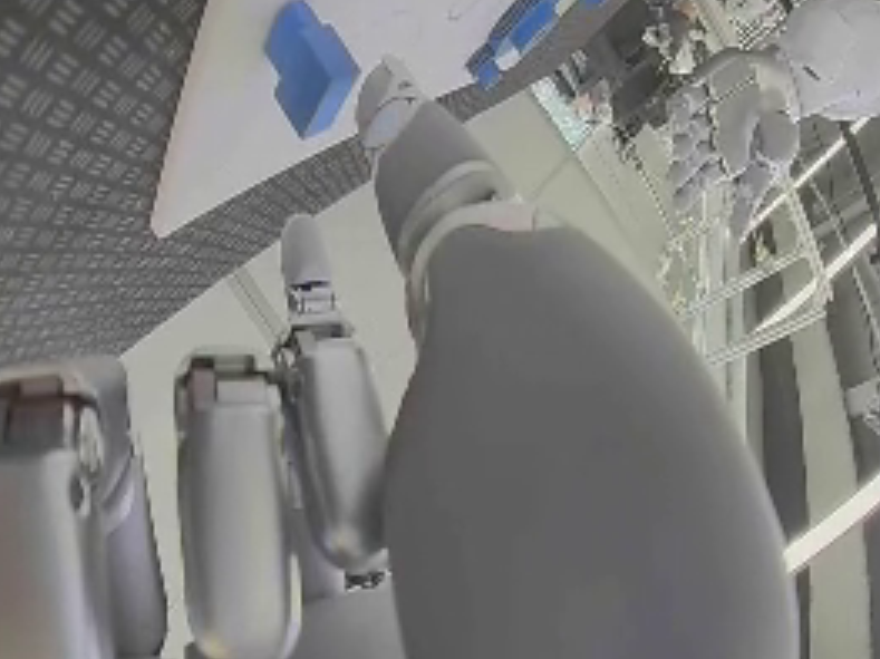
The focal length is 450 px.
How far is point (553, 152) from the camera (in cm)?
143.2
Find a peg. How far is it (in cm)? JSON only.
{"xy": [306, 55], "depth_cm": 11.5}
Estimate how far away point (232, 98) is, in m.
0.136
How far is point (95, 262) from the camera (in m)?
0.152
